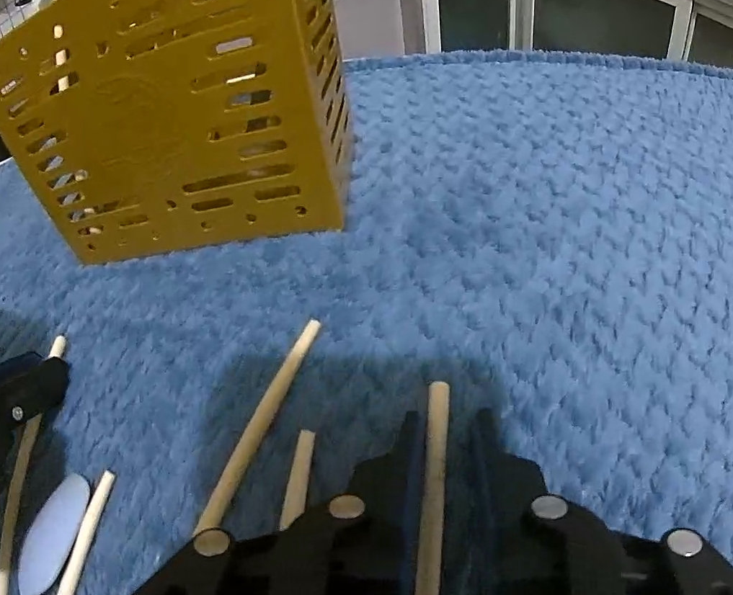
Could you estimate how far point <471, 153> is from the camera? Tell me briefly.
Approximately 8.0 inches.

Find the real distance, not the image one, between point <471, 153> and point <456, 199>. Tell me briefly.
Roughly 1.4 inches in a straight line.

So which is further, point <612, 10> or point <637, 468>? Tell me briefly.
Point <612, 10> is deeper.

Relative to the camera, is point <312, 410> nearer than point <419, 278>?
yes

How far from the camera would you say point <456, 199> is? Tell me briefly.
The depth is 7.2 inches.

